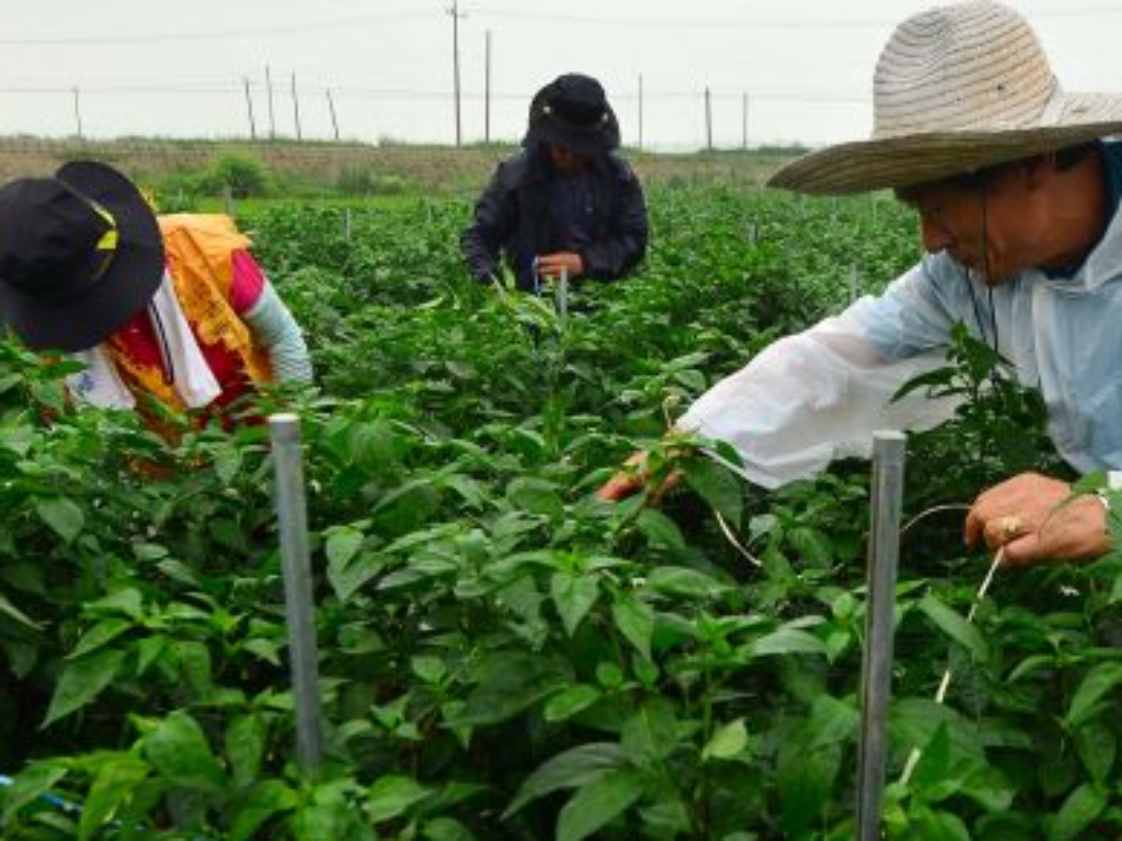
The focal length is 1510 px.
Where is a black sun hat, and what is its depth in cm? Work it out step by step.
Position in the image: (70, 255)
Edge pixels: (13, 330), (128, 180)
Span in the image = sqrt((128 - 13)^2 + (330 - 180)^2) = 189 px
Physical span: about 26.9 cm
Distance from the camera = focal length * physical span / span in the image = 1510 * 26.9 / 189 = 214.9 cm
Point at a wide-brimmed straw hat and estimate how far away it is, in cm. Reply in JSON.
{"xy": [967, 105], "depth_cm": 160.8}
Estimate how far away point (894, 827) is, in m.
0.969
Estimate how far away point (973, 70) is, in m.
1.614
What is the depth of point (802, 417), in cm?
194.3
